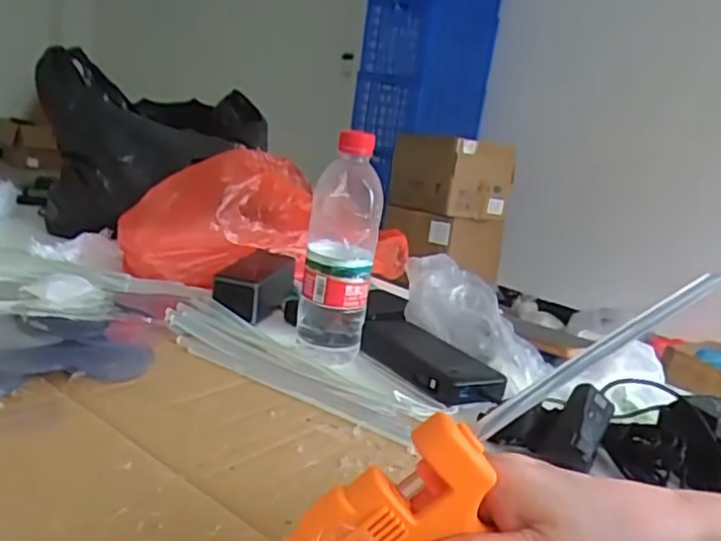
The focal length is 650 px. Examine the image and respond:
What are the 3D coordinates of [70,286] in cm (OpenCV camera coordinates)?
(-31.9, 1.7, 71.2)

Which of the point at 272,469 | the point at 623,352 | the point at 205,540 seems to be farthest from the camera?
the point at 623,352

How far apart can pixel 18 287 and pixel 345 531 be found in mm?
591

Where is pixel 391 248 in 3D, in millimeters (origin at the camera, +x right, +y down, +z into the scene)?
(49, -34, 1027)

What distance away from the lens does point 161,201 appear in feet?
2.716

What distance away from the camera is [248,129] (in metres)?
1.068

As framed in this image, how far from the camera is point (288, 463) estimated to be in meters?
0.433

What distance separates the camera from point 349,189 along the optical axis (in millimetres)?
590

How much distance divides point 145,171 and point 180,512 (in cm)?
66.1

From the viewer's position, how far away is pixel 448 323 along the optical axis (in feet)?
2.150

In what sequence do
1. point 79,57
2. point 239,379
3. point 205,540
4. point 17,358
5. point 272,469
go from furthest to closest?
point 79,57 → point 239,379 → point 17,358 → point 272,469 → point 205,540

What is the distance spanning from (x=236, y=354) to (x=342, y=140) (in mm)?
218

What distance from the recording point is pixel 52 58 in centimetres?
94.2

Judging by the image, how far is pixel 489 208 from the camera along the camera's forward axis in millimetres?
2893

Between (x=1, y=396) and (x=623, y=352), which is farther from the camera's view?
(x=623, y=352)

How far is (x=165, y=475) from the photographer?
0.400 m

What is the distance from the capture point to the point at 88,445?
422 mm

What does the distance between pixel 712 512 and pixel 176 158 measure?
84.5 cm

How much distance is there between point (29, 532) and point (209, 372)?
23.2 cm

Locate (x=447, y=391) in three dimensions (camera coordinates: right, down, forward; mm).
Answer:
(74, 103, 558)

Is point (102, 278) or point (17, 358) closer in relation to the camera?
point (17, 358)

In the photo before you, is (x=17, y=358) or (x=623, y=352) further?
(x=623, y=352)
